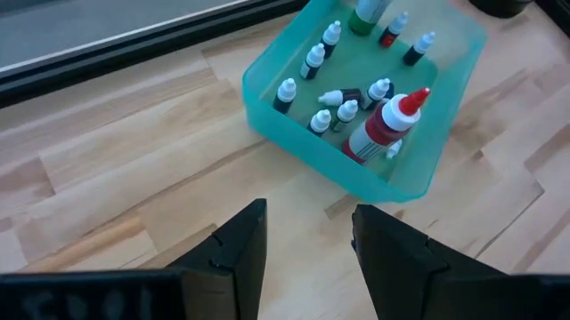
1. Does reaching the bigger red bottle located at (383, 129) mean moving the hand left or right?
right
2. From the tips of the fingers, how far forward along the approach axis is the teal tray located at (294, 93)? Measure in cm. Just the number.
19.5
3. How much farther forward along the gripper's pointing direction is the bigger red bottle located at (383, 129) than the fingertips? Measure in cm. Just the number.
14.2
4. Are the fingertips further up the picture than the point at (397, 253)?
yes
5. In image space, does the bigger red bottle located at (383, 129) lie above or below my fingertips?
above
